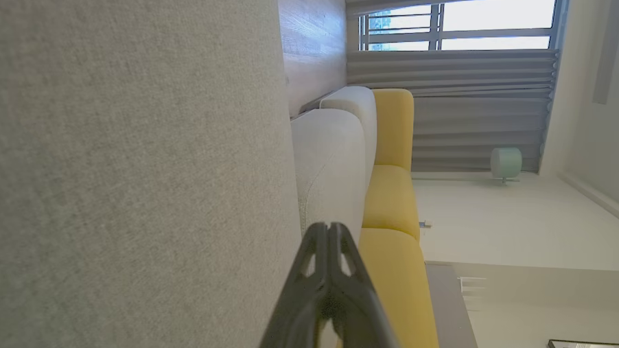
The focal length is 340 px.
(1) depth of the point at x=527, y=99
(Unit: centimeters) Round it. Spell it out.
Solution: Three hundred thirty centimetres.
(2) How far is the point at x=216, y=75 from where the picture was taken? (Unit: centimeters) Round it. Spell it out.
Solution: Twenty-one centimetres.
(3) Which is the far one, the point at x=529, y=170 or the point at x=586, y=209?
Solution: The point at x=529, y=170.
